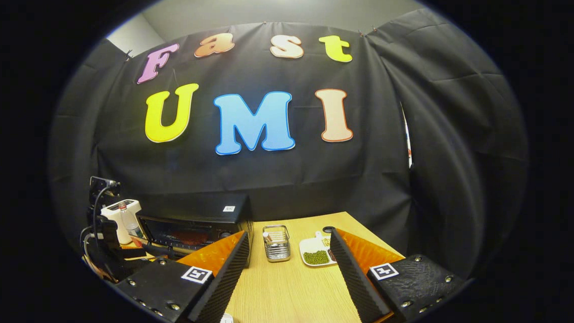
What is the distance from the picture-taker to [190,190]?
2.051 feet

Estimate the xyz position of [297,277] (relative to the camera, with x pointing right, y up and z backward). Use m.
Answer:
(0.026, -0.326, -0.303)

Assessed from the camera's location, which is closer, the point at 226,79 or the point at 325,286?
the point at 325,286

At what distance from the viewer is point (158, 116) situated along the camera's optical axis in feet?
1.889

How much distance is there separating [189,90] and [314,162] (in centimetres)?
71.1

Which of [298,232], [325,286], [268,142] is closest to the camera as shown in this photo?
[325,286]

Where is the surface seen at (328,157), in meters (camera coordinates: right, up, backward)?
(0.182, 0.021, -0.702)

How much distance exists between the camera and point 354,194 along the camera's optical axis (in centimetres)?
71.9

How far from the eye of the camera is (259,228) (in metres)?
0.587

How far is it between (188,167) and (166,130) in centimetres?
23.0

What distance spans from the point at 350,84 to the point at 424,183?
697 millimetres

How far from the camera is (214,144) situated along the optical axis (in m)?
0.639

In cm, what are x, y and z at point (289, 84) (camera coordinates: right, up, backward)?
(1.3, 41.1, -67.9)

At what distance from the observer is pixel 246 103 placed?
652 millimetres

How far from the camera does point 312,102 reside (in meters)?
0.693

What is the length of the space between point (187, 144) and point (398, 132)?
103.8 centimetres

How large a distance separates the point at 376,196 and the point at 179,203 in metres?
0.846

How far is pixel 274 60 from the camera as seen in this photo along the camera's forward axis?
66.7 cm

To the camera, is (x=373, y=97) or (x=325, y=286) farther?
(x=373, y=97)

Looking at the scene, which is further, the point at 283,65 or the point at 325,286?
the point at 283,65

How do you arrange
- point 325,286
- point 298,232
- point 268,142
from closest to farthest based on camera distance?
point 325,286, point 298,232, point 268,142

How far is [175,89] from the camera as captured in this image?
59.1 cm

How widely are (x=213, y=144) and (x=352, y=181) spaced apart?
0.660 meters
